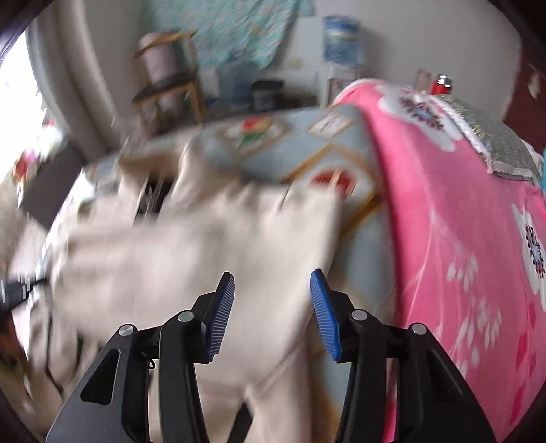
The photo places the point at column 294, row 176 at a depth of 28.2cm.
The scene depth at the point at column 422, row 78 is 51.4cm.
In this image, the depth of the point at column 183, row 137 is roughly 38.4cm.
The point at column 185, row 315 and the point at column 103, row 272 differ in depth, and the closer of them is the point at column 185, row 315.
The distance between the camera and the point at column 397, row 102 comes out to 33.8cm.
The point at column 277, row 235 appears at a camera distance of 21.3cm.
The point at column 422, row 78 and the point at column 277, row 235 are 90.3cm apart.
